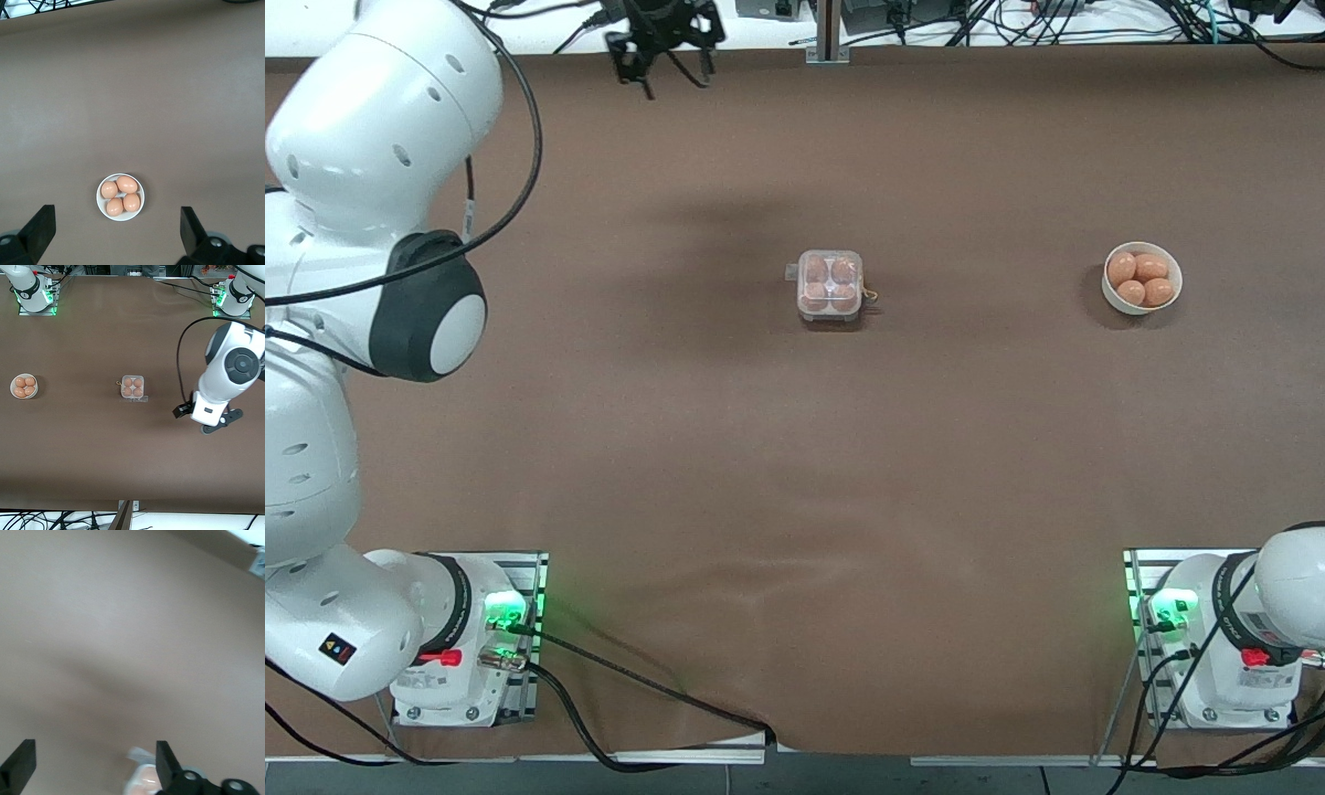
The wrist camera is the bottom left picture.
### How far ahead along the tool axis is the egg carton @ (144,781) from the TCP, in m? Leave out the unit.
0.249

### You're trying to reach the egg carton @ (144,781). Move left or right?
right

